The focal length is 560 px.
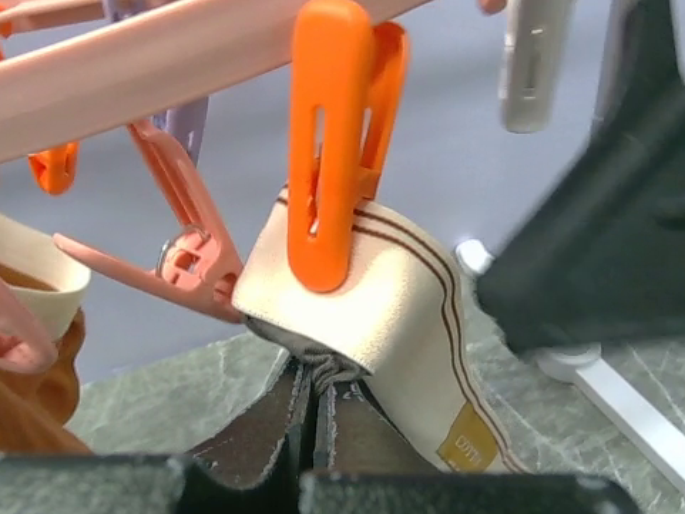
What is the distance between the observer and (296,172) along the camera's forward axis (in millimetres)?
110

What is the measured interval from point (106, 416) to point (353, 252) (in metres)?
0.508

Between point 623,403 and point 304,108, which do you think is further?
point 623,403

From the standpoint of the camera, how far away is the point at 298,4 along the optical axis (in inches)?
4.00

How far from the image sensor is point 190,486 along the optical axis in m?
0.037

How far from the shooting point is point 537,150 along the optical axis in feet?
2.077

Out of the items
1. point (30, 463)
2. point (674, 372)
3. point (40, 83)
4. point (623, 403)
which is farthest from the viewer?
point (674, 372)

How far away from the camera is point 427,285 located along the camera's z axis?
128 millimetres

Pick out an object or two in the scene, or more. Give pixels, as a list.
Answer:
- orange-brown garment (13,376)

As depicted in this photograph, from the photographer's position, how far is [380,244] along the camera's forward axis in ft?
0.404

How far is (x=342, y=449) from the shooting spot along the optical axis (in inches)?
3.15

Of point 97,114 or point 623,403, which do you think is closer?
point 97,114

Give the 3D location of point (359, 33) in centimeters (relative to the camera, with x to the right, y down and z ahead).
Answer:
(0.3, -3.7, 9.5)

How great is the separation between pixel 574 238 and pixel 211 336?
1.789ft

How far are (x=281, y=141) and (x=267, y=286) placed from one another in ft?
1.387

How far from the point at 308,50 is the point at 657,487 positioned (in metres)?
0.471

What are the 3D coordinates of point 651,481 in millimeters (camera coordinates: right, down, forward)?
(248, 180, 431)

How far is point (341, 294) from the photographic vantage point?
0.121 meters
